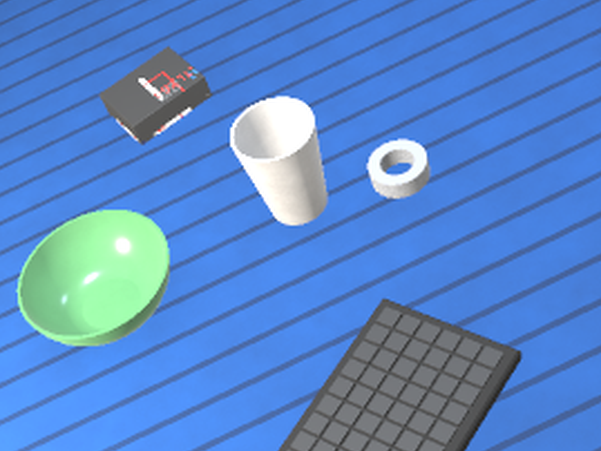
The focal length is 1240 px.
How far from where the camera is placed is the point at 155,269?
3.750 feet

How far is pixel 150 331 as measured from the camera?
111.7 centimetres

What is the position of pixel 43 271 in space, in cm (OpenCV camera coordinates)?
(-24.0, 4.3, 114.9)

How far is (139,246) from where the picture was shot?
115.7cm

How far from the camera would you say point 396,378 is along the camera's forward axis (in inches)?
39.49

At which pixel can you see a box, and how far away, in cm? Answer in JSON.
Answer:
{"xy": [155, 94], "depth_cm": 127.5}

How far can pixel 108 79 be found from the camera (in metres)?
1.356

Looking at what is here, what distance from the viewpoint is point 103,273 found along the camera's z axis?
3.835 feet

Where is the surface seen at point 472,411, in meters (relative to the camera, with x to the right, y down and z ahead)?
(0.134, 0.145, 0.971)

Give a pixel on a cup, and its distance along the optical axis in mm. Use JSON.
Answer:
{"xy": [289, 175], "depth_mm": 1092}

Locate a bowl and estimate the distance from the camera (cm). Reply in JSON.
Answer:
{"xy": [94, 277], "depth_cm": 116.8}

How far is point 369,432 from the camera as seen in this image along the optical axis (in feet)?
3.207

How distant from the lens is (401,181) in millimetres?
1132
